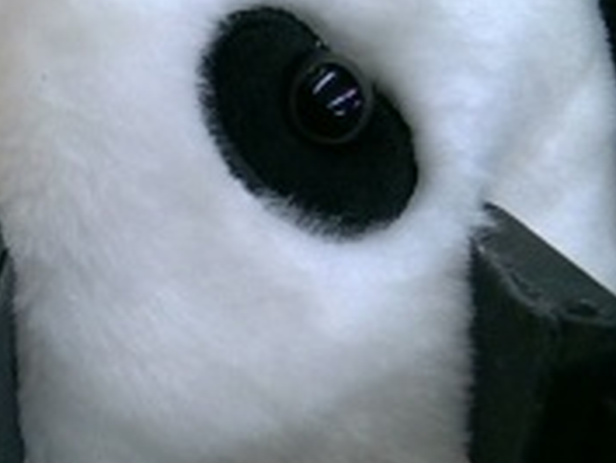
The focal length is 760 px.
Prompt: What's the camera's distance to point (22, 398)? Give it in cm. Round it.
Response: 8 centimetres

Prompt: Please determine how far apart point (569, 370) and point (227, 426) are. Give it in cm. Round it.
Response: 3 centimetres

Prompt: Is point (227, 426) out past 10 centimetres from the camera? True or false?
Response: false

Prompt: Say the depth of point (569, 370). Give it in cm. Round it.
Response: 7 centimetres

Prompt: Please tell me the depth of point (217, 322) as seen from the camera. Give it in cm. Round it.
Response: 7 centimetres

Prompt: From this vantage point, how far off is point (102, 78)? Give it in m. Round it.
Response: 0.07 metres

